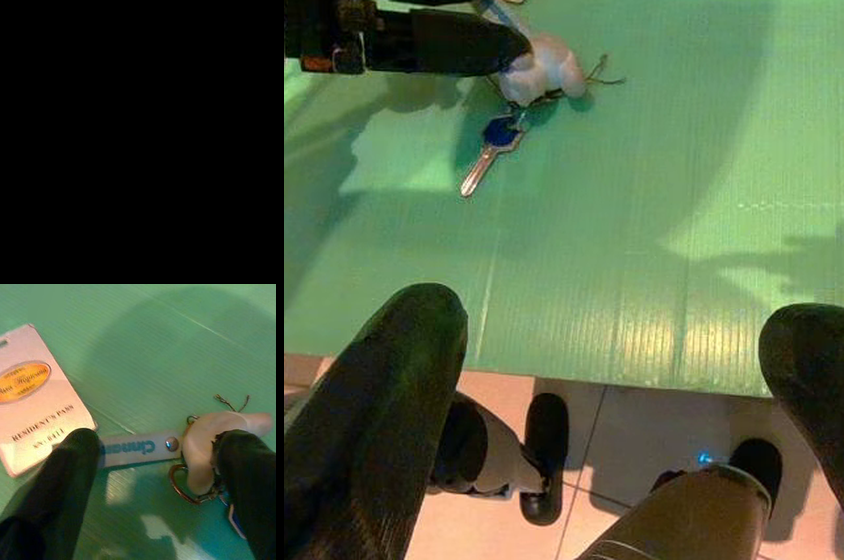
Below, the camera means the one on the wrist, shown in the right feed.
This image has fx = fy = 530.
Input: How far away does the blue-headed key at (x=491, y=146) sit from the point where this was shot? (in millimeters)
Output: Roughly 280 mm.
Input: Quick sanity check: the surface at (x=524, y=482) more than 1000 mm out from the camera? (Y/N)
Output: N.
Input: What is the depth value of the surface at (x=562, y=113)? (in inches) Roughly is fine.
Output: Roughly 11 in.
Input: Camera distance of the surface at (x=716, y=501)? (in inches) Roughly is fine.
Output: Roughly 11 in.
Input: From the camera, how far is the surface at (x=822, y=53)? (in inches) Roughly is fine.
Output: Roughly 10 in.
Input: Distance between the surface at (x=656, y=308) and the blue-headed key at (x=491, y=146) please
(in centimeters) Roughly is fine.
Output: Roughly 12 cm.
